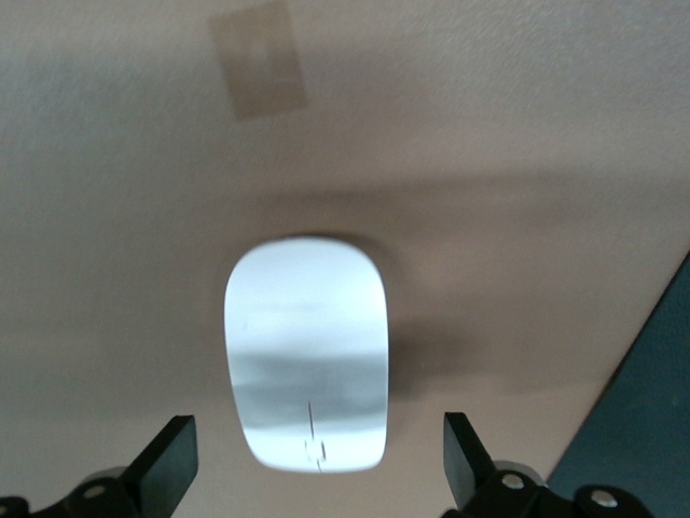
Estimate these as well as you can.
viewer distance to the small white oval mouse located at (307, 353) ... 151 mm.
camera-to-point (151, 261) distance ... 160 mm.
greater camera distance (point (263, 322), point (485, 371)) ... Point (485, 371).
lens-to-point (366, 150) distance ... 140 mm.
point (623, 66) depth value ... 127 mm.
